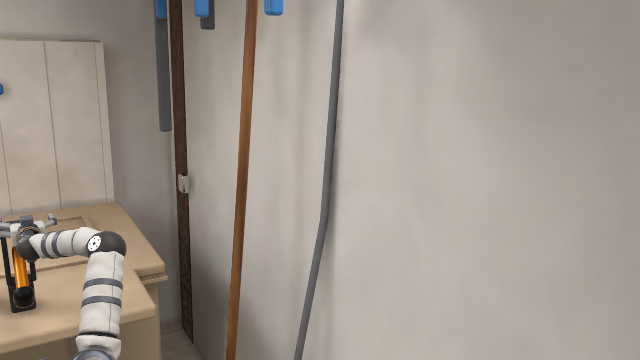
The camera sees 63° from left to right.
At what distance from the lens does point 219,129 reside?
2.327 meters

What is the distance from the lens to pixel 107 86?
9.070 ft

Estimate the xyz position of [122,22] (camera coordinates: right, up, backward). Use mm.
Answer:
(-1033, 824, -2726)

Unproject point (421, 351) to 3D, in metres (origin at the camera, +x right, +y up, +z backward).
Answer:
(0.254, -0.429, -1.305)

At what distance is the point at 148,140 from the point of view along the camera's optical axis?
2.948m

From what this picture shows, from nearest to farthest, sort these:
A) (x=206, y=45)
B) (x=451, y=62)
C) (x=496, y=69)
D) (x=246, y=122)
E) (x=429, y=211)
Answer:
(x=496, y=69)
(x=451, y=62)
(x=429, y=211)
(x=246, y=122)
(x=206, y=45)

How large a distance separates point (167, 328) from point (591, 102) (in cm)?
296.0

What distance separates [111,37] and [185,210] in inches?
38.99

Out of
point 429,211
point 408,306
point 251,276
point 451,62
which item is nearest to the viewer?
point 451,62

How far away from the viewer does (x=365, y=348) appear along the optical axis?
1.520 metres

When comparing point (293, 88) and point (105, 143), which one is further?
point (105, 143)

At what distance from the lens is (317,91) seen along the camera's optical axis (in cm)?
158.6

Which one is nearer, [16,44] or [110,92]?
[16,44]

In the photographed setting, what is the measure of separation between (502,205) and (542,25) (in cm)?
34.6

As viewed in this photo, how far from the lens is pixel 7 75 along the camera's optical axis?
241.5 cm

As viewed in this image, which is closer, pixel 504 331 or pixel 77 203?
pixel 504 331

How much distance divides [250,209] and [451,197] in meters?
1.134

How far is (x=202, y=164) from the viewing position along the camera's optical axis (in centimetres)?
258.0

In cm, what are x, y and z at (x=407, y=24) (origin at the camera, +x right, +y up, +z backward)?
(20.4, 36.2, -121.5)

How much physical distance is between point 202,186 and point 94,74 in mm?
777

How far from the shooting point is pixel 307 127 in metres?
1.662

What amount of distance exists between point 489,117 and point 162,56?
163.6cm

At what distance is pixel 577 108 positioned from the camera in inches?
34.75
